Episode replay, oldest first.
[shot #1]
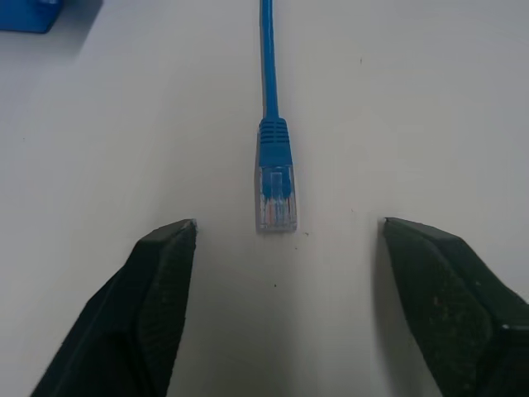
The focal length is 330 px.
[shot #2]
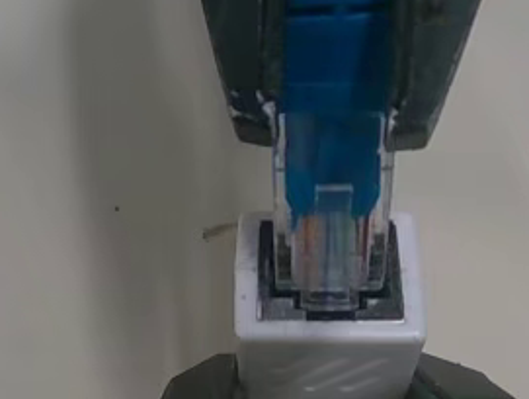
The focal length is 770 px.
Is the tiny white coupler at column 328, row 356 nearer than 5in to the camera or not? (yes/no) Yes.
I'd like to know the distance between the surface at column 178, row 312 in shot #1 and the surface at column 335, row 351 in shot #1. 1.7in.
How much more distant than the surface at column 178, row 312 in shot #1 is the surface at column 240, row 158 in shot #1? 1.4in.
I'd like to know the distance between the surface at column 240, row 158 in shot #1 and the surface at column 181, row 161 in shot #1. 0.8in.
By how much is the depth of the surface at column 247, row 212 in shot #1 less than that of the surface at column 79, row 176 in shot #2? 1.0in.
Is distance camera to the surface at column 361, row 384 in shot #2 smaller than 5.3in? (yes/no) Yes.
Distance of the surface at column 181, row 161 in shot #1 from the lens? 4.5in.
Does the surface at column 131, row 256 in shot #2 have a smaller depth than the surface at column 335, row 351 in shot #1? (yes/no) No.
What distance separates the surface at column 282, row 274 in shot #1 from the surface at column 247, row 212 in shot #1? 0.9in.
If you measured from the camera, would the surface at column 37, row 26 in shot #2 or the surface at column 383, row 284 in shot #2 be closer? The surface at column 383, row 284 in shot #2.
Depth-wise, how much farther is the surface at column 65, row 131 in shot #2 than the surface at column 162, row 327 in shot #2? 1.0in.
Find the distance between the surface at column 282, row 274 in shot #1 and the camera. 3.8in.
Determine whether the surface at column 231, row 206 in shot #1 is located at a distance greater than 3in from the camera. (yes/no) Yes.
